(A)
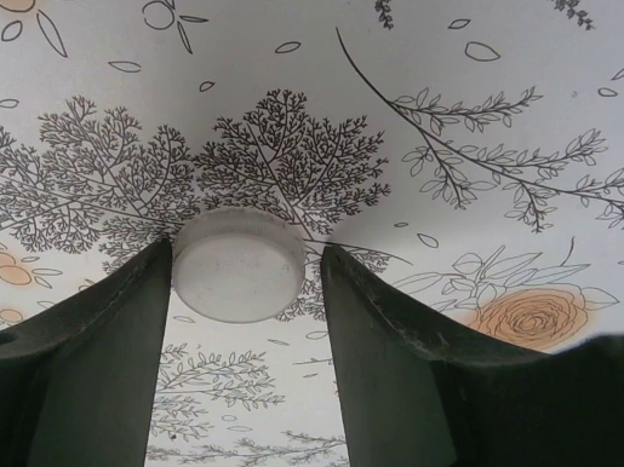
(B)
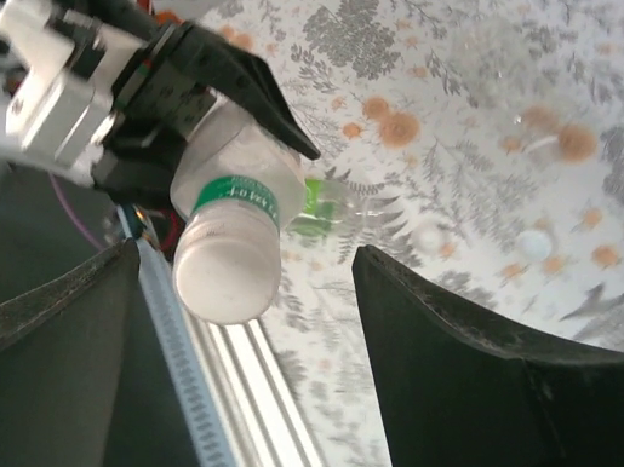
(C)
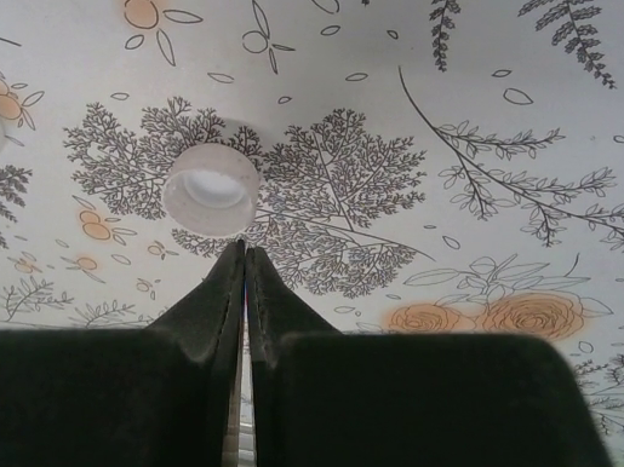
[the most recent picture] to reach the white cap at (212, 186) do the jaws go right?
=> no
